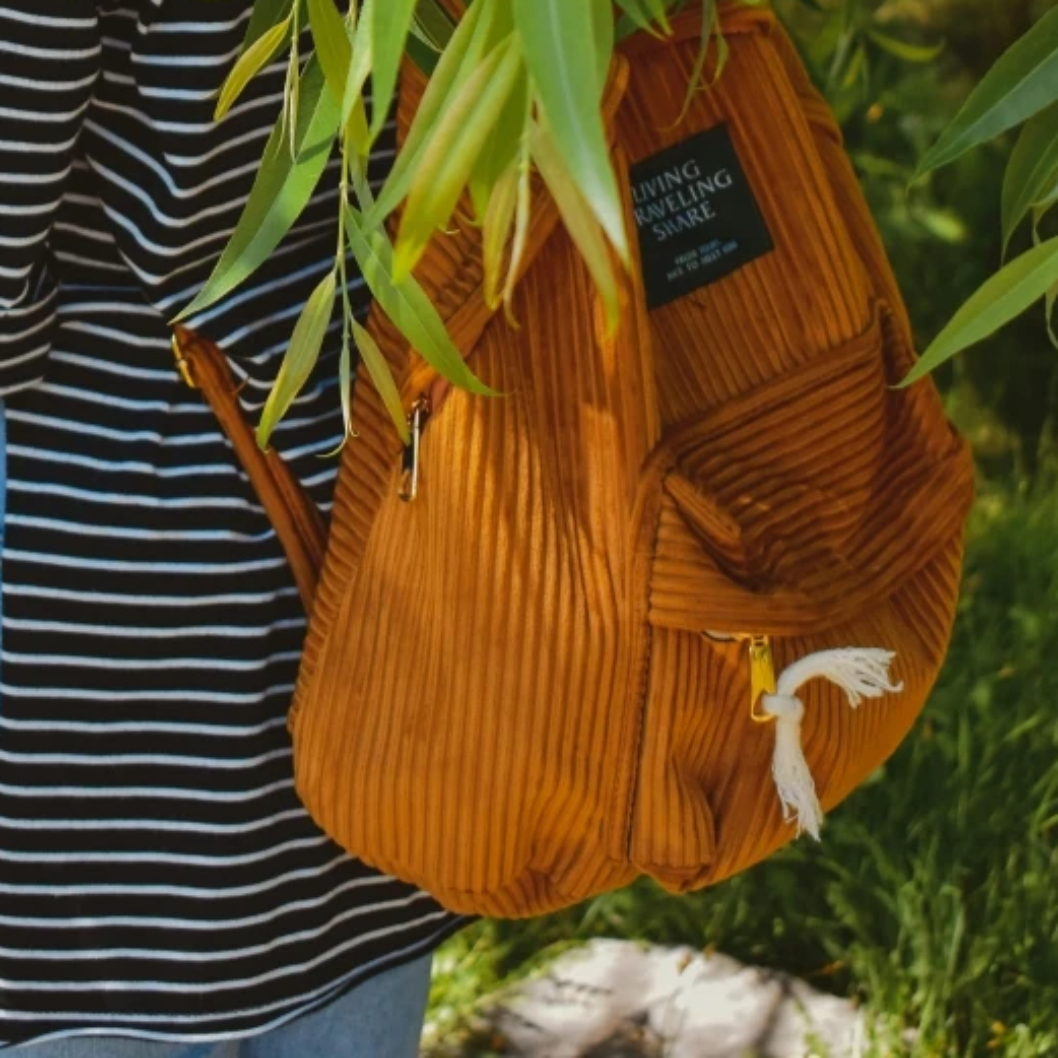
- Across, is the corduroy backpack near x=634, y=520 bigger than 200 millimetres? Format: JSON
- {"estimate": true}
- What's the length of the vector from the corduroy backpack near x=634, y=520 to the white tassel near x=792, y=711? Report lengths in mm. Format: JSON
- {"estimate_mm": 104}
